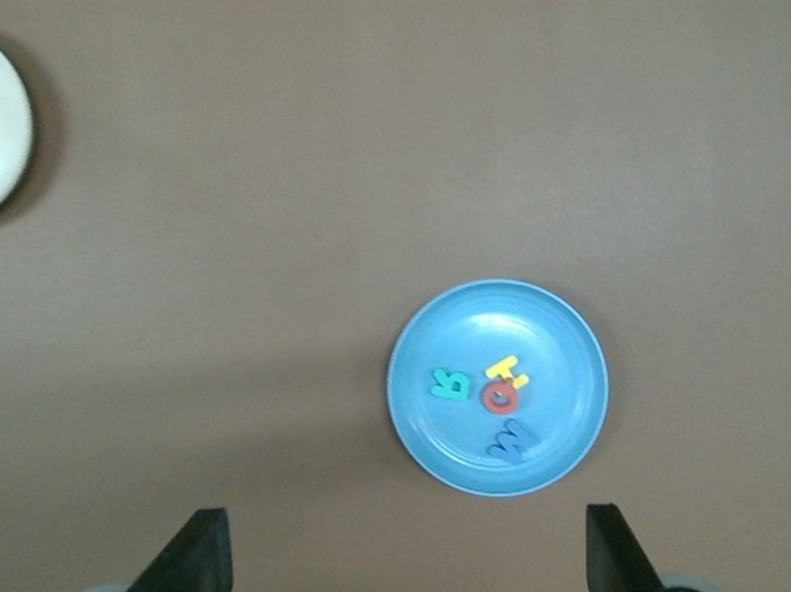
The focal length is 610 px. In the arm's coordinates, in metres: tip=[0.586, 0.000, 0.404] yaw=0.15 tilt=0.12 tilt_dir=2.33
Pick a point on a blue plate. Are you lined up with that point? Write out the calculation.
Blue plate: pixel (497, 373)
Where the gripper would land: (463, 348)
Error right in the picture ≈ 0.032 m
Error up in the picture ≈ -0.023 m
Picture right, in the arm's axes = (cos(yaw), sin(yaw)) = (cos(0.15), sin(0.15)) = (0.989, 0.149)
Picture up, in the arm's axes = (-sin(yaw), cos(yaw)) = (-0.149, 0.989)
Move = error right × picture right + error up × picture up = 0.032 × (0.989, 0.149) + (-0.023) × (-0.149, 0.989) = (0.035, -0.018) m
New position = tip + move = (0.586, 0.000) + (0.035, -0.018) = (0.621, -0.018) m
Length of the move = √(0.035² + (-0.018)²) = 0.039 m
Lined up (within 0.02 m)? 0.039 ≥ 0.02, so no
